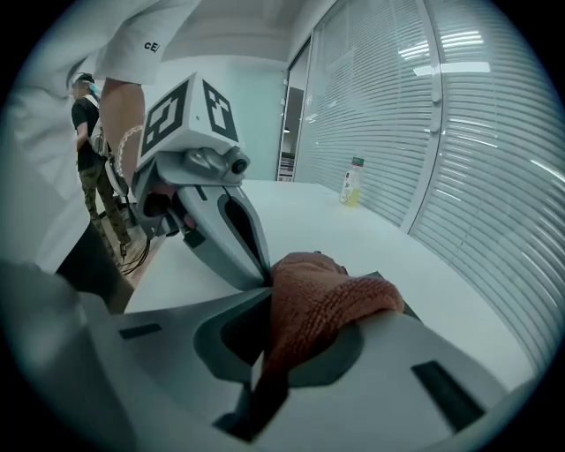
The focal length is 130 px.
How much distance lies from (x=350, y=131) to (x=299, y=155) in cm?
64.2

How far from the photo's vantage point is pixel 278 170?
2.03 metres

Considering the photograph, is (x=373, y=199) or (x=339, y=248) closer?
(x=339, y=248)

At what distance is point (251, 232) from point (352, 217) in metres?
0.35

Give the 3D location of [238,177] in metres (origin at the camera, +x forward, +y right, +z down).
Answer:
(0.144, -0.051, -0.054)

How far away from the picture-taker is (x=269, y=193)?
0.50m

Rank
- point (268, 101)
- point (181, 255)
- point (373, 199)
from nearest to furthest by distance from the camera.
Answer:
point (181, 255), point (373, 199), point (268, 101)

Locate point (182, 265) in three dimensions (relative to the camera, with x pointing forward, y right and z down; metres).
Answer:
(0.167, -0.152, 0.062)

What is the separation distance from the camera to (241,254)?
10.5 centimetres

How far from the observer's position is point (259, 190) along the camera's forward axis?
1.751 ft

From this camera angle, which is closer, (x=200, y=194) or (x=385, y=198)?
(x=200, y=194)

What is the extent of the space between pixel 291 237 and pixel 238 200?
142 millimetres

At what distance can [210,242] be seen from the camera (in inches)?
3.60

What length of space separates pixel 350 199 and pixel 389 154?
0.24 meters

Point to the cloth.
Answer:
[328, 298]

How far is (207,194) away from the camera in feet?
0.34

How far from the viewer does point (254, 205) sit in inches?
15.06

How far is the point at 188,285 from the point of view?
0.461ft
